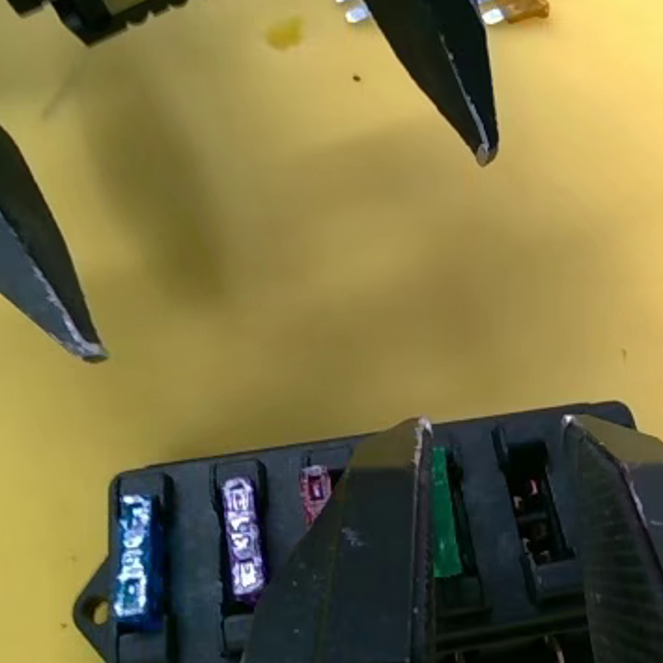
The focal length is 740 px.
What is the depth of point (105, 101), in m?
0.19
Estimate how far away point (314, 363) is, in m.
0.16
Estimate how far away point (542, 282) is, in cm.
17.3
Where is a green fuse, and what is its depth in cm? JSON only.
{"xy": [447, 561], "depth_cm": 11.9}
